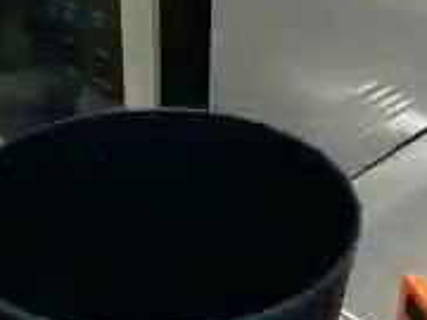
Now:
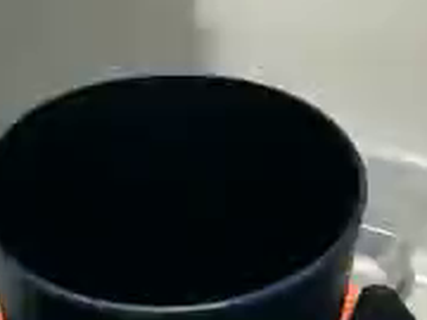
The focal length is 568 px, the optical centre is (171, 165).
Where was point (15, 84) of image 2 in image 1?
out of view
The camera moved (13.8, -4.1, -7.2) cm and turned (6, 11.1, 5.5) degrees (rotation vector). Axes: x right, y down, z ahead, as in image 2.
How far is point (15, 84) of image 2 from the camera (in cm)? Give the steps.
In image 1: out of view, so can't triangulate
Depth by eye ~ 38.6 cm
